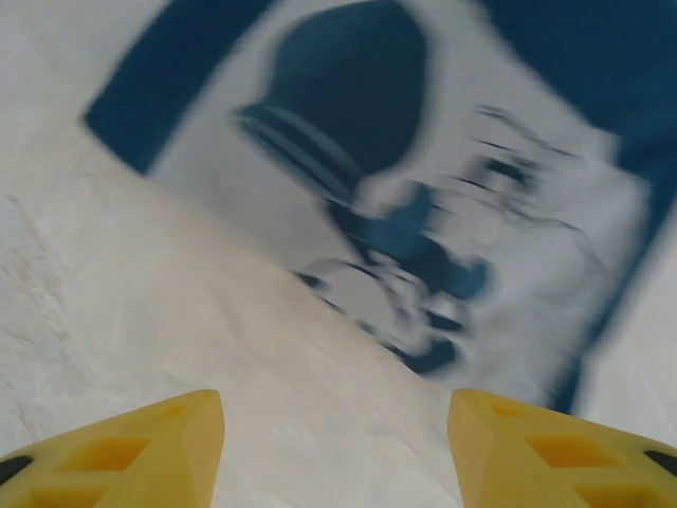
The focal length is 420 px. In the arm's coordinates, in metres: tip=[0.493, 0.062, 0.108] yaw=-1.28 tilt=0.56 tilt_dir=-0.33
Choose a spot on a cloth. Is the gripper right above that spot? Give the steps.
Cloth: pixel (457, 166)
Going straight down, the gripper lands at: (266, 340)
Offset right in the image ≈ 0.065 m
Offset up in the image ≈ 0.067 m
Image right, in the arm's axes = (cos(yaw), sin(yaw)) = (cos(-1.28), sin(-1.28)) = (0.287, -0.958)
Image up, in the arm's axes = (-sin(yaw), cos(yaw)) = (0.958, 0.287)
Move = offset right × image right + offset up × image up = 0.065 × (0.287, -0.958) + 0.067 × (0.958, 0.287) = (0.083, -0.043) m
Goal = tip + move = (0.493, 0.062) + (0.083, -0.043) = (0.576, 0.019) m
Length of the move = √(0.083² + (-0.043)²) = 0.093 m
Lined up (within 0.02 m)? 0.093 ≥ 0.02, so no
